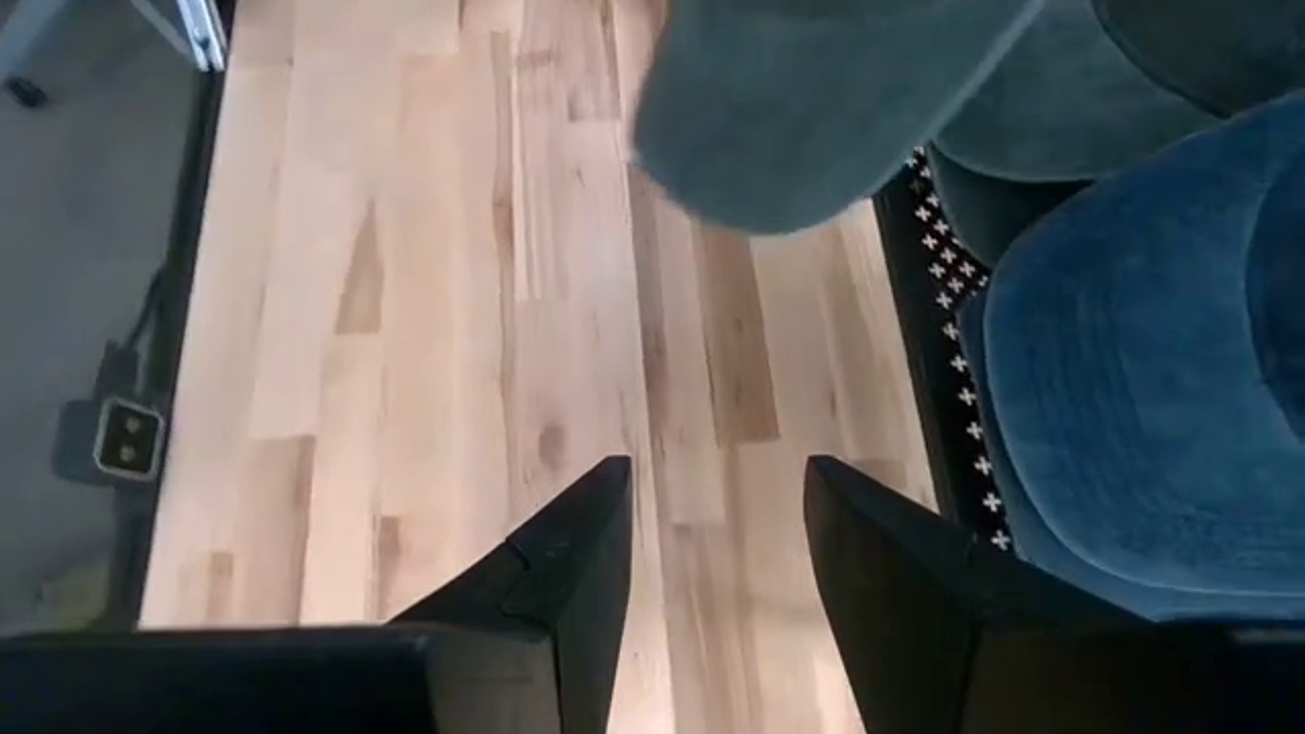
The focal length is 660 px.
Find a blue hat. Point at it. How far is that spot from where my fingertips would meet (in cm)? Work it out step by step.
Where the fingertips would meet: pixel (730, 481), depth ≈ 10.9 cm
Blue hat: pixel (1144, 319), depth ≈ 21.5 cm
Forward = object depth - fingertip depth = 21.5 - 10.9 = 10.6 cm
Right of the fingertips ≈ 14.7 cm
Down from the fingertips ≈ -3.5 cm
Total distance = sqrt(forward^2 + right^2 + down^2) = sqrt(10.6^2 + 14.7^2 + (-3.5)^2) = 18.5 cm
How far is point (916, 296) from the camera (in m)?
0.319
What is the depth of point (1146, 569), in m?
0.233
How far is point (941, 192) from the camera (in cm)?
30.7
